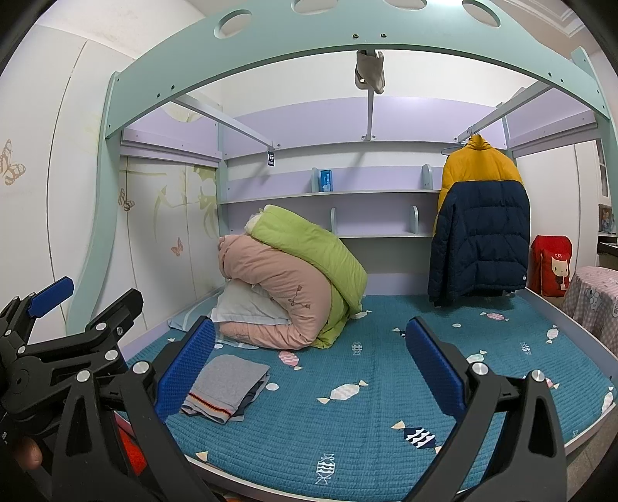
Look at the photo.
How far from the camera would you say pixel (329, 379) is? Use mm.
about 735 mm
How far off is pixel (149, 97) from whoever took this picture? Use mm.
about 499 mm
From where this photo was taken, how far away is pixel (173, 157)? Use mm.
about 1028 mm
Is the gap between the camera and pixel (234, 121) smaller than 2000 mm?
yep
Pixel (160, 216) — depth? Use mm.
about 1002 mm
